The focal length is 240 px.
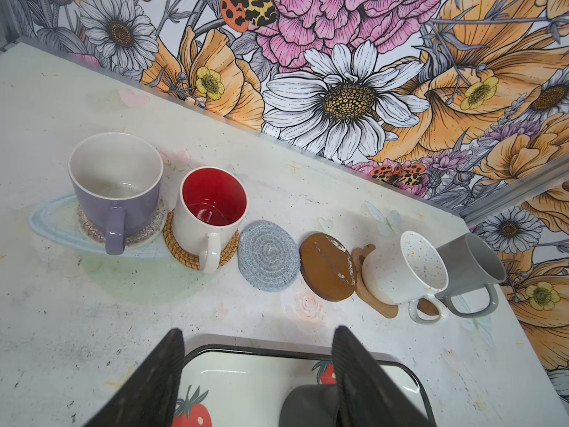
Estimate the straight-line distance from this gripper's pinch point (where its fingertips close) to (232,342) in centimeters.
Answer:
22.6

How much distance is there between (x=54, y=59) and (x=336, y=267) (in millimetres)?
591

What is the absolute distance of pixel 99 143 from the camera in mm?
244

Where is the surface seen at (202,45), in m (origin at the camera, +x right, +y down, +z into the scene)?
(-0.152, -0.289, 0.419)

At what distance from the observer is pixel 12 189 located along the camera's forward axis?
0.250 metres

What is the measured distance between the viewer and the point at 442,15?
0.413 metres

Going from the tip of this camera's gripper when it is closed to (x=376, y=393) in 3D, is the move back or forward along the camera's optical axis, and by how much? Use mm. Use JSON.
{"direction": "back", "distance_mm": 28}

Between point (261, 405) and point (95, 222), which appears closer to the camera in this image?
point (95, 222)

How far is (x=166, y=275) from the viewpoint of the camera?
0.954ft

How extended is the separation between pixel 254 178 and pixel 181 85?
0.800 ft

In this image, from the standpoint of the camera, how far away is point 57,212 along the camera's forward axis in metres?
0.263

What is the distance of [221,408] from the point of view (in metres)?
0.251

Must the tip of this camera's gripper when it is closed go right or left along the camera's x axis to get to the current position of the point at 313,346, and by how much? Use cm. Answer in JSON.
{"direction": "right", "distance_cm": 4.8}

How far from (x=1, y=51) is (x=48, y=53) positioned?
62mm

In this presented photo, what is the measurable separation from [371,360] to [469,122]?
664 mm

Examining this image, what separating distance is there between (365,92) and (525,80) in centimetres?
29.6

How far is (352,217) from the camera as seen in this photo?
0.530 m

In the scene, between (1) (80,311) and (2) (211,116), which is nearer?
(1) (80,311)

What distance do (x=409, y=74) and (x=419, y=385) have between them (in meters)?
0.495

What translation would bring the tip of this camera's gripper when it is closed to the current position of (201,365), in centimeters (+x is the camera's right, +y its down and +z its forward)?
(-7.9, 10.4, 15.8)

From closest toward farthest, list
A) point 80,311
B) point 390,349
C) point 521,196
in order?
1. point 80,311
2. point 390,349
3. point 521,196

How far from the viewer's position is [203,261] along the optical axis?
0.274 meters

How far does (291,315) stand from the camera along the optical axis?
348 millimetres

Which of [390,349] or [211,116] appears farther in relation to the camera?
[211,116]

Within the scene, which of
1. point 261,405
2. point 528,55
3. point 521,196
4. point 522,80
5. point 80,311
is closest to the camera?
point 80,311

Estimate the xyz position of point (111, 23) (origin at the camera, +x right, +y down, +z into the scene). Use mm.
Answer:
(-305, -314, 382)

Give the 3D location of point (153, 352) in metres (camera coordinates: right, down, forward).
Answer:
(-0.043, 0.043, 0.076)
